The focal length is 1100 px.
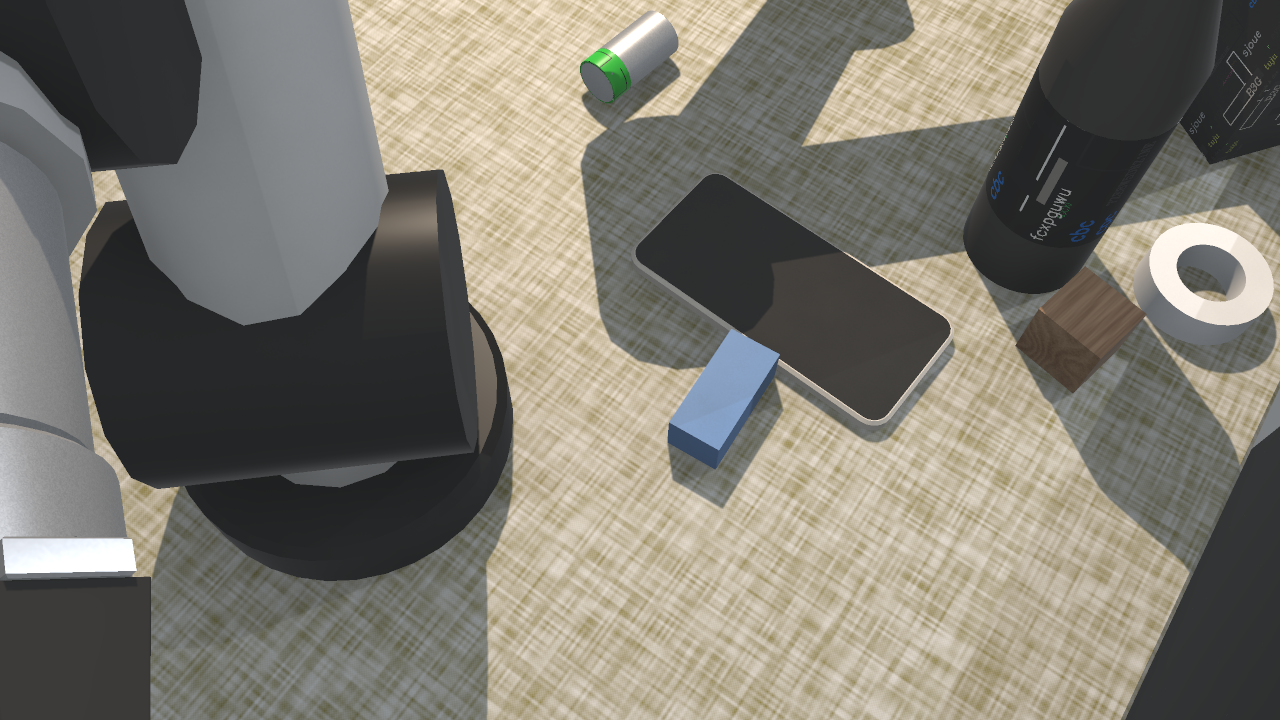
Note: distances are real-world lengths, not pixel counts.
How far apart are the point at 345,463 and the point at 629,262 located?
19.1 cm

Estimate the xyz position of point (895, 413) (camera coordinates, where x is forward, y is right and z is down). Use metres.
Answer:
(0.501, 0.116, 0.024)

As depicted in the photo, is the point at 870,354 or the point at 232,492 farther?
the point at 870,354

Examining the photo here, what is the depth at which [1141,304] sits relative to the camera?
0.531 metres

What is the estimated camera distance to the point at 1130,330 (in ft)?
1.604

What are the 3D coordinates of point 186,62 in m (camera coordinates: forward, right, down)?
(0.290, -0.119, -0.078)

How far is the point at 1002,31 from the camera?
0.617 m

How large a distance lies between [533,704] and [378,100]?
32.8cm

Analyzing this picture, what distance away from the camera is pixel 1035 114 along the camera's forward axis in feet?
1.493

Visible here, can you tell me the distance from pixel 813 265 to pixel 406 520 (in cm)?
22.8

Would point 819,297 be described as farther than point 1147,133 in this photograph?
Yes

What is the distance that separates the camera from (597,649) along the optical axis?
0.452 metres

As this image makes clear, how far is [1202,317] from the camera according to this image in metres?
0.508

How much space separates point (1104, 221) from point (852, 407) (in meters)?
0.138

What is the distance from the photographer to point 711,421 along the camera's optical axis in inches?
18.82

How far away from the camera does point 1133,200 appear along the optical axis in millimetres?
563

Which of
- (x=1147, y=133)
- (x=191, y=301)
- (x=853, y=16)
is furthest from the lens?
(x=853, y=16)
